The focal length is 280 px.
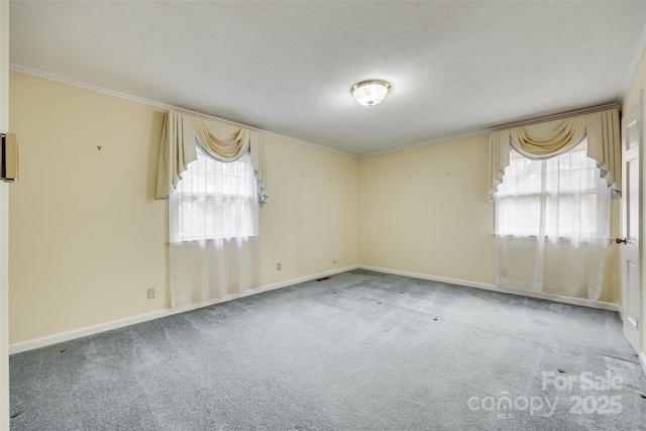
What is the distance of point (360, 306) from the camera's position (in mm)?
3547

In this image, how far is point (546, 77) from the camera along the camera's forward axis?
266 centimetres

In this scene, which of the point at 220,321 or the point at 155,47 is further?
the point at 220,321

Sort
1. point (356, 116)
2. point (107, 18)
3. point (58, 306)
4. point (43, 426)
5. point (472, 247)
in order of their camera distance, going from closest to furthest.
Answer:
1. point (43, 426)
2. point (107, 18)
3. point (58, 306)
4. point (356, 116)
5. point (472, 247)

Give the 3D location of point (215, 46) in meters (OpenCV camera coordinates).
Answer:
(-0.83, -1.31, 2.19)

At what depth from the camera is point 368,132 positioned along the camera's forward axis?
439 centimetres

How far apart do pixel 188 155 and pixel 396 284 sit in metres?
3.57

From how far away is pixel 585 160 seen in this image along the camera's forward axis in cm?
348

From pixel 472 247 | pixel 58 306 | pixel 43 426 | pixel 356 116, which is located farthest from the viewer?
pixel 472 247

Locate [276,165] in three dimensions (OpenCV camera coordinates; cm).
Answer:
(-75, -81, 450)

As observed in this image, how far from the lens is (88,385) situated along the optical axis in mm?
1947

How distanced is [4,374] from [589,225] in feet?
16.5

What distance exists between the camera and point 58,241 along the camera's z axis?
2615 mm

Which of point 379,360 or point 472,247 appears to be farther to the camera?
point 472,247

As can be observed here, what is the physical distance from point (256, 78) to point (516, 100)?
2.87 m

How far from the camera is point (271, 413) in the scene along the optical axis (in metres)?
1.67

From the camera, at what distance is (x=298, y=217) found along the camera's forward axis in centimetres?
485

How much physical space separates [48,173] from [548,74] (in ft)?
15.4

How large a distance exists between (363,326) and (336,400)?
3.90 ft

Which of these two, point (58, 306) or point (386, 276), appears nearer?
point (58, 306)

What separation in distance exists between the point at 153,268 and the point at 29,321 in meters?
1.03

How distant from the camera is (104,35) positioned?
80.4 inches

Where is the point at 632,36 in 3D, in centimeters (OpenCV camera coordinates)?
(226, -131, 206)
